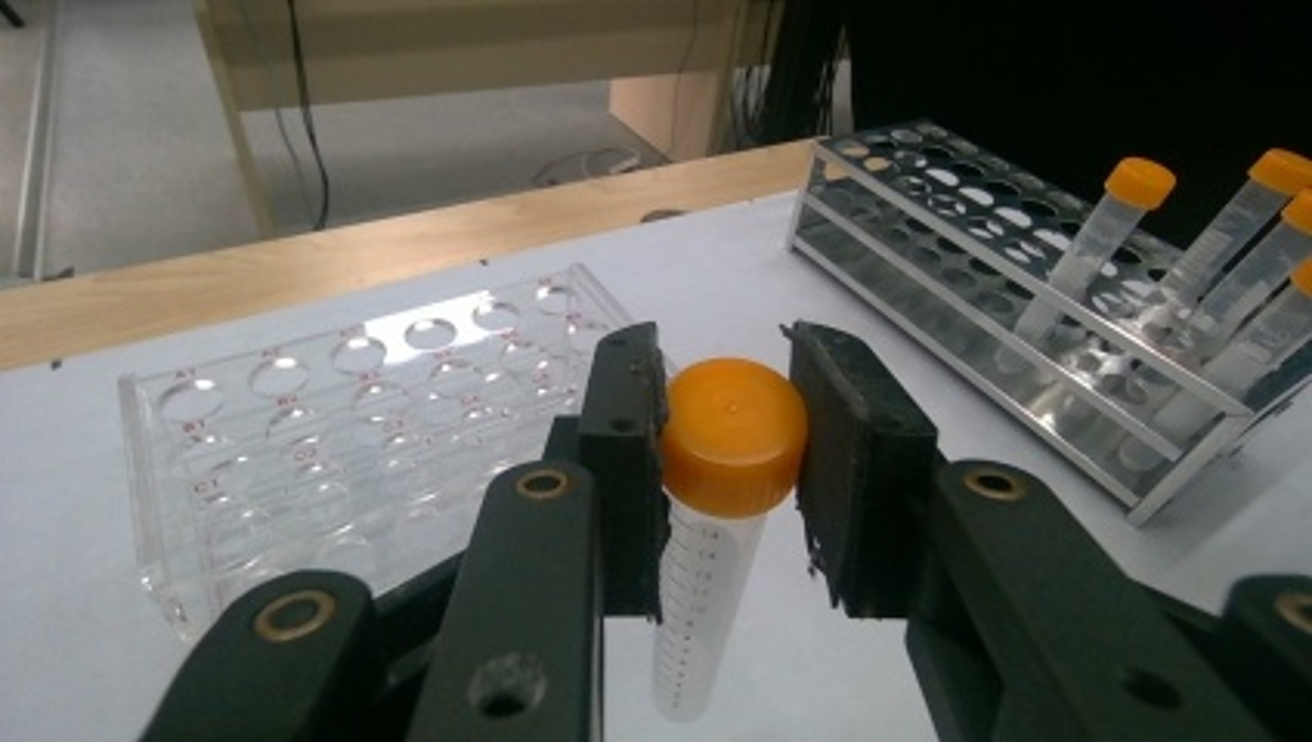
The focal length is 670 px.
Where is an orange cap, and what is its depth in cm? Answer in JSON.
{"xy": [1140, 180], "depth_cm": 25.8}
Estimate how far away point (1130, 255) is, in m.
0.326
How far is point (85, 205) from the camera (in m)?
1.562
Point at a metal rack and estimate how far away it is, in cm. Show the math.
Location: (932, 224)
Opposite edges: (847, 137), (1230, 446)
Apparent span = √((1230 − 847)² + (446 − 137)²) = 492 px
Actual span ≈ 23.8 cm
Depth = focal length × actual span / apparent span = 670 × 23.8 / 492 = 32.4 cm
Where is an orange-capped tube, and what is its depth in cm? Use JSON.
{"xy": [741, 471], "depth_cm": 8.6}
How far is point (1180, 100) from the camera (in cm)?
83.3
